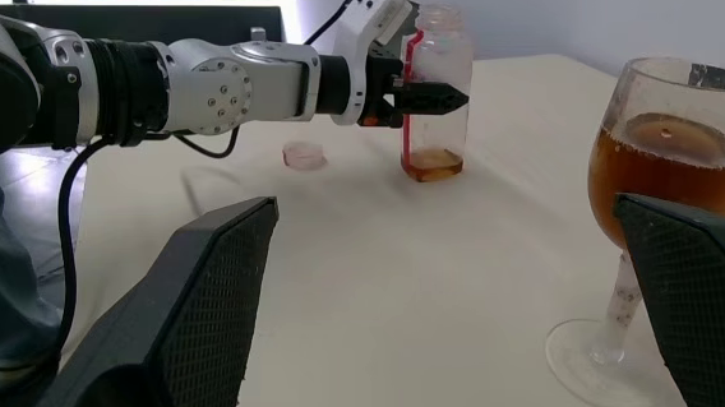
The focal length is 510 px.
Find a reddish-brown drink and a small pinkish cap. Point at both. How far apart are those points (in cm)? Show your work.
Reddish-brown drink: pixel (674, 169), depth ≈ 22.0 cm
Small pinkish cap: pixel (303, 156), depth ≈ 53.1 cm
Gap in the image plane ≈ 22.1 cm
Depth gap = 53.1 − 22.0 = 31.1 cm
Distance = √(gap in the image plane² + depth gap²) = √(22.1² + 31.1²) = 38.2 cm
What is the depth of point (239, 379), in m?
0.081
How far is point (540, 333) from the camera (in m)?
0.332
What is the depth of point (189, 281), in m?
0.067
